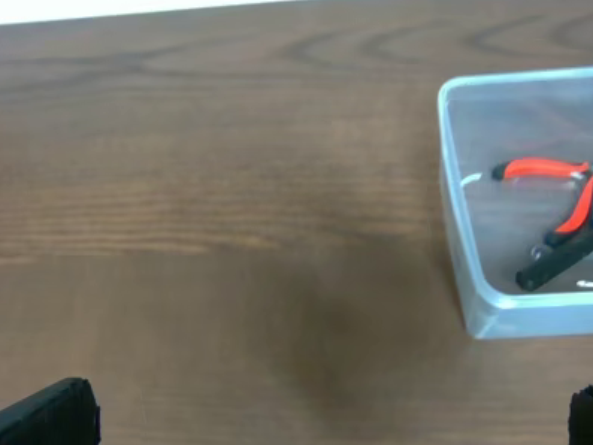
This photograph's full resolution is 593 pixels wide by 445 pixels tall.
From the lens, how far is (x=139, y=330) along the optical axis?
39.4 centimetres

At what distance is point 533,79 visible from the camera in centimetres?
35.3

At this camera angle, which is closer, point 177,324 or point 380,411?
point 380,411

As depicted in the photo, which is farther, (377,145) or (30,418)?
(377,145)

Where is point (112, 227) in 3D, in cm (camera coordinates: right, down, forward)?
(-16.5, 0.5, 45.2)

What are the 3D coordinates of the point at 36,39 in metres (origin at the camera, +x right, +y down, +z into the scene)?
(-0.317, -0.224, 0.625)

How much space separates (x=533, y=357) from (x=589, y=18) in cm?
40.1

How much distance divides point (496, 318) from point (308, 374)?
0.14m

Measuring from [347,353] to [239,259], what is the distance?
0.402 ft

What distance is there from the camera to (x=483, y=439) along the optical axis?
0.31m

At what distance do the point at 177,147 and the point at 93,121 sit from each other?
107mm

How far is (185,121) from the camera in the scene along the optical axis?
0.51 m

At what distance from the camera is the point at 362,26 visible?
55.7 cm

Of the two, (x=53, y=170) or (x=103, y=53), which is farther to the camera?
(x=103, y=53)

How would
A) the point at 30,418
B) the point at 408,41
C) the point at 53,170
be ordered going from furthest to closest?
the point at 408,41 → the point at 53,170 → the point at 30,418

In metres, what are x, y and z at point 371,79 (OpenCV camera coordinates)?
(0.079, -0.150, 0.510)

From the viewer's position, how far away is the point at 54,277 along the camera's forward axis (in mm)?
433

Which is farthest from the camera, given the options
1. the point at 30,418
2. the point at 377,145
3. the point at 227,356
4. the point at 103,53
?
the point at 103,53

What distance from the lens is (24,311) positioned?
1.373ft

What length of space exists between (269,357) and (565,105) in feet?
1.01

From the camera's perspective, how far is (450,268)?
15.11 inches

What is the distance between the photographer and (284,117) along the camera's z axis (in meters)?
0.50

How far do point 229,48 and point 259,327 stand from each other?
340 mm
